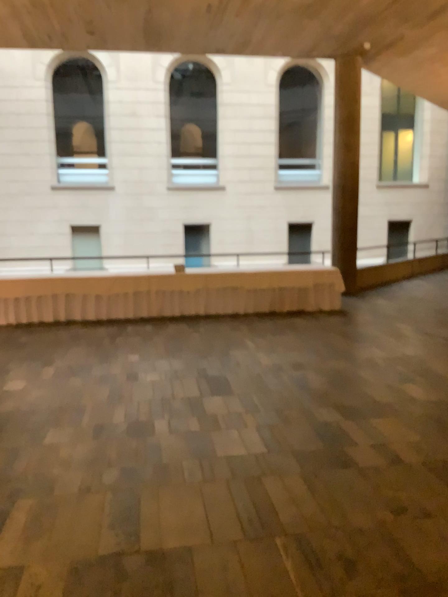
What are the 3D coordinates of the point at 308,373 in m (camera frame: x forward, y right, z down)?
(4.99, 0.84, 0.81)

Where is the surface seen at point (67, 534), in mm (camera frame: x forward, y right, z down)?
(2547, -787, 1228)

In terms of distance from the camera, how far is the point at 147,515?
8.81 feet

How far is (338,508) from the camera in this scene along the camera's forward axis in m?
2.71

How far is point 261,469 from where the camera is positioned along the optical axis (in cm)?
315

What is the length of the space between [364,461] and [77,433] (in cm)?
205

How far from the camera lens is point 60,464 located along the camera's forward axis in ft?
10.7

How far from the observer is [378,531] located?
2.51 m

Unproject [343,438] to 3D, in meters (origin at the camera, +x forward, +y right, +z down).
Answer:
(3.55, 0.85, 1.03)

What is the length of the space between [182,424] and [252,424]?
0.54 m

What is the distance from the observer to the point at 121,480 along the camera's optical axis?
3.05 m

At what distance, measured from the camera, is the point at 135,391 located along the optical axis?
4.64m

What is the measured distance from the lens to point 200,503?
9.12 ft

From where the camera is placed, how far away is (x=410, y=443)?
11.3 ft

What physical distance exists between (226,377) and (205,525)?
7.90ft

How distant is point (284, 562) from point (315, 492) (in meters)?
0.61
